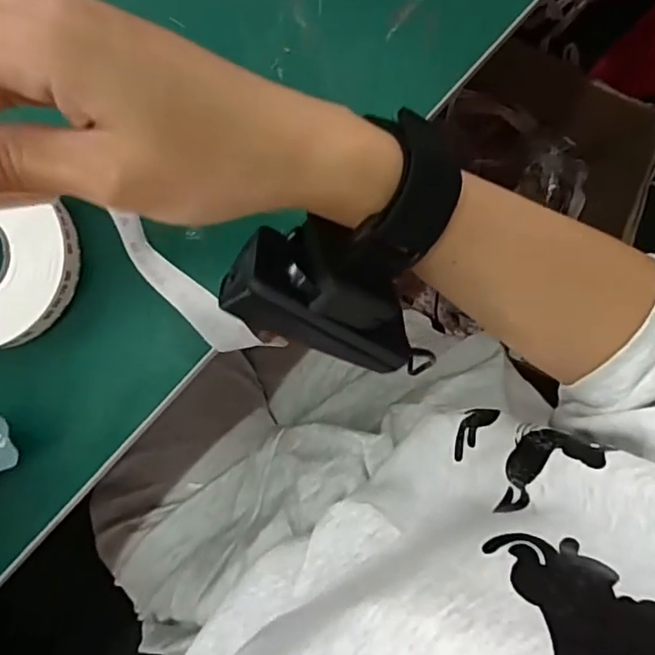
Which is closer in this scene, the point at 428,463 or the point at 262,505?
the point at 428,463

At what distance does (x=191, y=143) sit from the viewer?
142 millimetres

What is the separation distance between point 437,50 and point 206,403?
13.06 inches

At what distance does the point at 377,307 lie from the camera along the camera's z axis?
0.650ft

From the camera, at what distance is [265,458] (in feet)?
1.372

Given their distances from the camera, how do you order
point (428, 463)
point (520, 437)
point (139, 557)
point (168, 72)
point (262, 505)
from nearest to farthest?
1. point (168, 72)
2. point (520, 437)
3. point (428, 463)
4. point (262, 505)
5. point (139, 557)

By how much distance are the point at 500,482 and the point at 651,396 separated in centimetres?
7.9

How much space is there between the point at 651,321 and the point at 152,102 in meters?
0.202

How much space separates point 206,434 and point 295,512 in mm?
132

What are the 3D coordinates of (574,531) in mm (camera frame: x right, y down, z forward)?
(90, 72, 213)

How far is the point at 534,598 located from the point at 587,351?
0.335 ft

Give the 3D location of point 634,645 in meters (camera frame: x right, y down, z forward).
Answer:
(0.081, 0.082, 0.157)

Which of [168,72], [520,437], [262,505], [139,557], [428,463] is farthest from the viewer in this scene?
[139,557]

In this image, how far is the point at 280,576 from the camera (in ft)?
1.080

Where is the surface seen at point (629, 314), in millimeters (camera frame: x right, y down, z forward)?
(121, -6, 226)

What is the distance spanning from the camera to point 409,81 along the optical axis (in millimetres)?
284

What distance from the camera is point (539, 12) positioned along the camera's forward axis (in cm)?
99.6

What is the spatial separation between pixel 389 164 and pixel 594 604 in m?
0.144

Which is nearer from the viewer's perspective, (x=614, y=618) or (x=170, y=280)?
(x=614, y=618)

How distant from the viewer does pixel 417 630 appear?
197 millimetres

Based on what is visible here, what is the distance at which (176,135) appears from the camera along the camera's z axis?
0.140 metres

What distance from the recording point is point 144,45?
0.135 meters

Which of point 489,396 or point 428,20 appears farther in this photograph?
point 489,396
